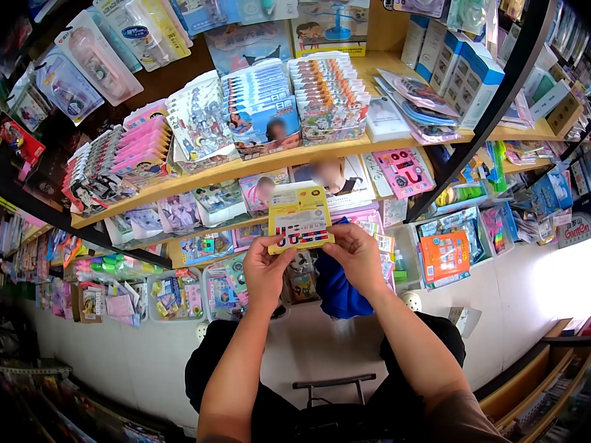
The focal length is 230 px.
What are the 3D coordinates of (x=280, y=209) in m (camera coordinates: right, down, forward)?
(-0.028, -0.021, 0.408)

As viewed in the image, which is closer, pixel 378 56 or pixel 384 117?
pixel 384 117

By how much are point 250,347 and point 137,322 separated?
798mm

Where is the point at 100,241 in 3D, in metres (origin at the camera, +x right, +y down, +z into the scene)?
(-0.566, 0.057, 0.478)

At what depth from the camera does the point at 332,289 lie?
1.674ft

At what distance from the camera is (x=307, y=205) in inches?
15.92

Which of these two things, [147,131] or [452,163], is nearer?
[147,131]

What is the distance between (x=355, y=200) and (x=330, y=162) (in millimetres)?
101

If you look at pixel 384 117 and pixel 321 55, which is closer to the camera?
pixel 321 55

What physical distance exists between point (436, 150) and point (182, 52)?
61.3cm

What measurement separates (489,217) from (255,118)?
946 mm

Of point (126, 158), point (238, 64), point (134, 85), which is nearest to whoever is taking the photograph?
point (134, 85)

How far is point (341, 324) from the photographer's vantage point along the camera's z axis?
765mm

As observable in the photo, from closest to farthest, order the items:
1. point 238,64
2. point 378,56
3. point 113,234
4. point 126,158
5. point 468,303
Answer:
point 126,158 → point 238,64 → point 378,56 → point 113,234 → point 468,303

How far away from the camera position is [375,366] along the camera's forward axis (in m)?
0.72

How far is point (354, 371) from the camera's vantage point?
2.336 ft

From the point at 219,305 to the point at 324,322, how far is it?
1.249 ft

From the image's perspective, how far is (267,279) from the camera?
32.4 centimetres

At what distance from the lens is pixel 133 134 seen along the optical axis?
0.862 feet

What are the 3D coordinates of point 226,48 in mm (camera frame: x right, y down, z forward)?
(-116, -291, 288)

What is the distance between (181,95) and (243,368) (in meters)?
0.42

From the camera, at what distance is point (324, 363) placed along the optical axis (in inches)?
28.18

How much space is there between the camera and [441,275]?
2.154ft
